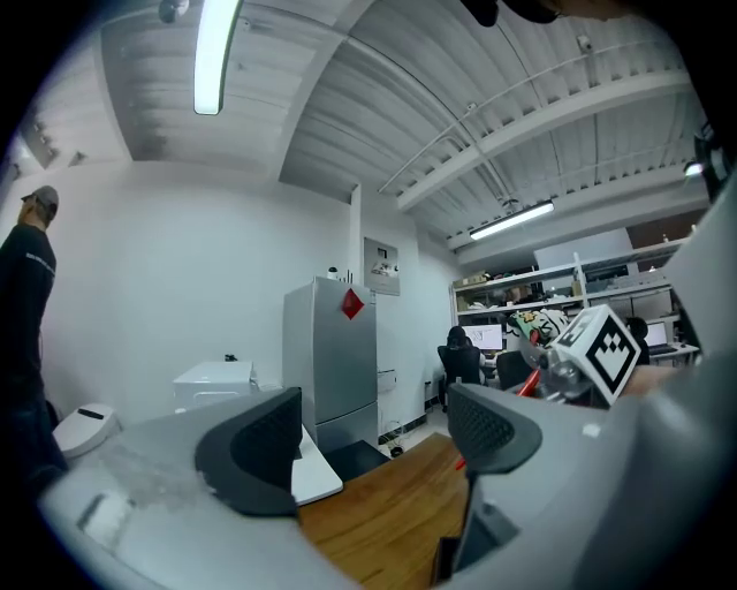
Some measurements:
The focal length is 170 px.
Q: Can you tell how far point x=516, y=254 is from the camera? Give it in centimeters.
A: 251.2 cm
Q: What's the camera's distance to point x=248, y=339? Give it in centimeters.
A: 110.6 cm
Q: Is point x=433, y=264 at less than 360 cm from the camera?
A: Yep
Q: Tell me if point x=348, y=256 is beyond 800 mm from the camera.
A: Yep
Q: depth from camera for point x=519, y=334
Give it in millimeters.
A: 759 mm
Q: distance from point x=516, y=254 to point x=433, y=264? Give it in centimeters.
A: 161.8 cm
